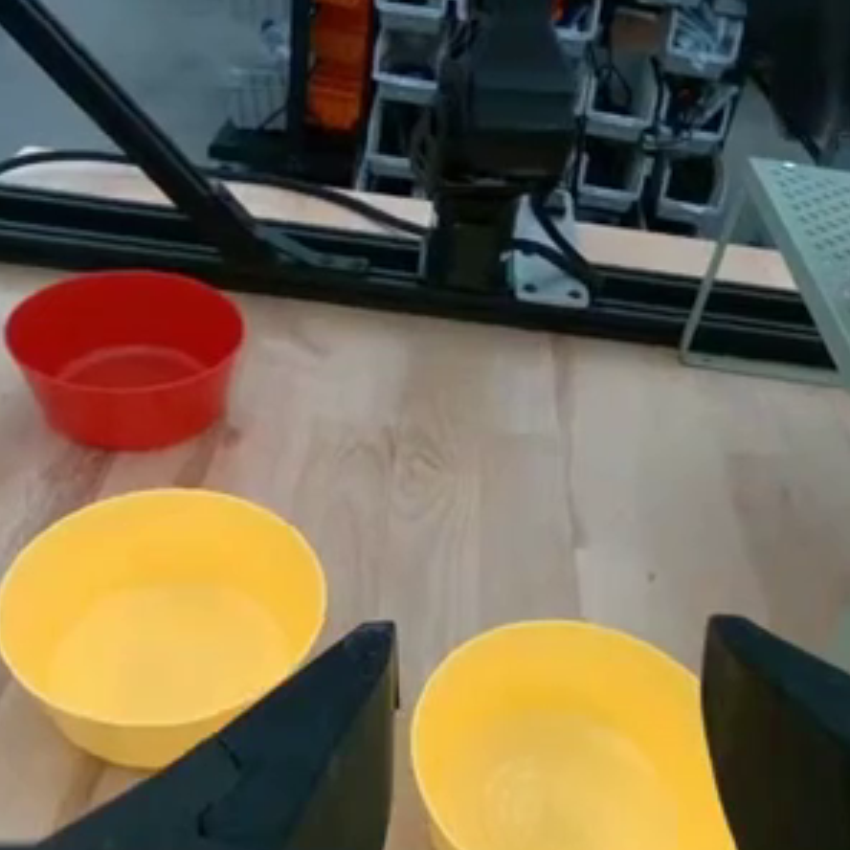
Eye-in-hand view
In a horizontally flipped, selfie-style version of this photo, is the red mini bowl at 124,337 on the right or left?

right

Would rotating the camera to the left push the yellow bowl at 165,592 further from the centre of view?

no

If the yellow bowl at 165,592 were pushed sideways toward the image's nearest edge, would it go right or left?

left

